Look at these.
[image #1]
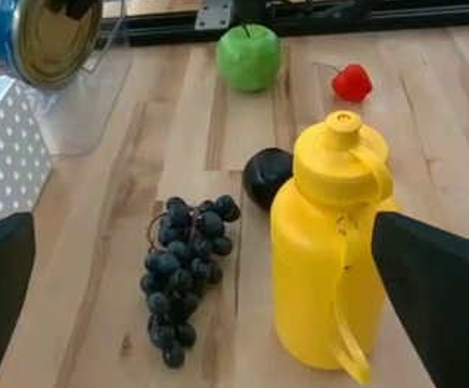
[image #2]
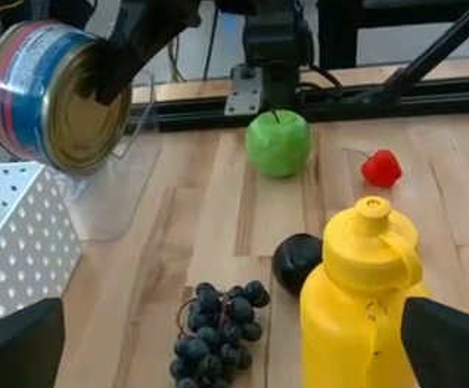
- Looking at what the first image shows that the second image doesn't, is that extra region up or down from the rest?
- down
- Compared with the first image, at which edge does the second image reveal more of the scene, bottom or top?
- top
